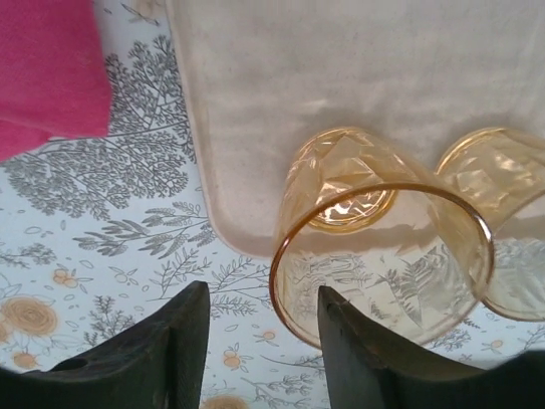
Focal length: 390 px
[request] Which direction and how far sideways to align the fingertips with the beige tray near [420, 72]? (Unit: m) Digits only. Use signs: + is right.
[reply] 0.076
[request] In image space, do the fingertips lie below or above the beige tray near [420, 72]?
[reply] below
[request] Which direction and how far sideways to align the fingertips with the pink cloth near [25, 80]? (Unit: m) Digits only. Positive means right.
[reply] -0.101
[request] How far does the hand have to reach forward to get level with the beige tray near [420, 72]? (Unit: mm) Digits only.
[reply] 105
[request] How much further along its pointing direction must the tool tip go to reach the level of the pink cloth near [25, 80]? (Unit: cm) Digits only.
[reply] 7.5
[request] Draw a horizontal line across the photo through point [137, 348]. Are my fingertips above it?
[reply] yes
